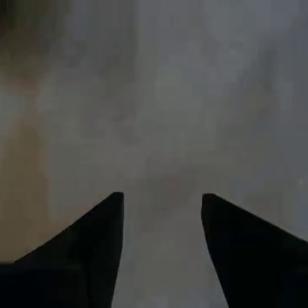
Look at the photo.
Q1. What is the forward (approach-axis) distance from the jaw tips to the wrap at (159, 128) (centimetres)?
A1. Roughly 6.8 centimetres.

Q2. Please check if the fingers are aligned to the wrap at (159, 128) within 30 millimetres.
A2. Yes.

